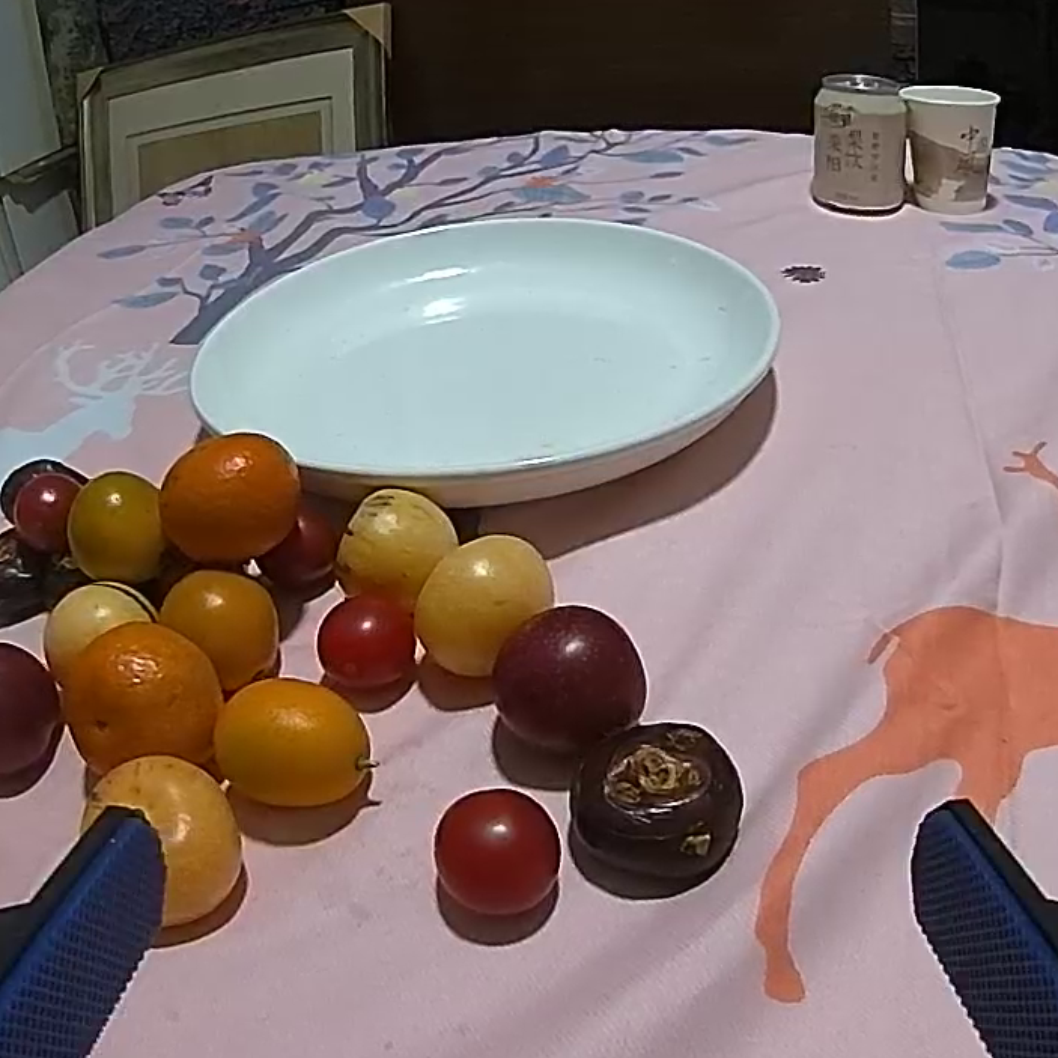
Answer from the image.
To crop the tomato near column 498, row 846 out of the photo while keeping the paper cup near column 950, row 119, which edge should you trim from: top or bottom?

bottom

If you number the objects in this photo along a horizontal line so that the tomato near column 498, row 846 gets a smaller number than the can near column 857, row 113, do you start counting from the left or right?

left

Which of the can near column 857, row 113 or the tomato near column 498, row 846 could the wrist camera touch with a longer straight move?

the can

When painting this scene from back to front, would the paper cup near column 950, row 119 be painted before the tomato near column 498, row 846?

yes

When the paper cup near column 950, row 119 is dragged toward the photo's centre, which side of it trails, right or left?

right

